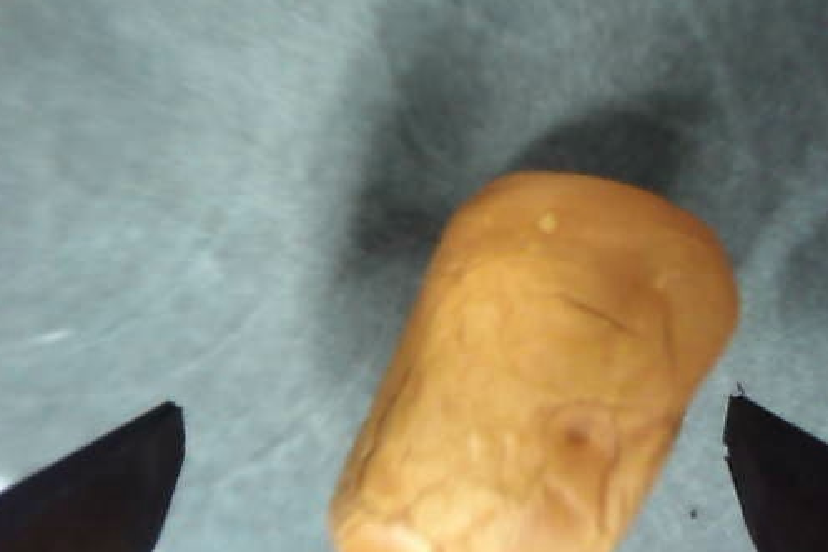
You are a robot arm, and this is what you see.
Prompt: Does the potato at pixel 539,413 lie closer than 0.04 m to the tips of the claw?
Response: Yep.

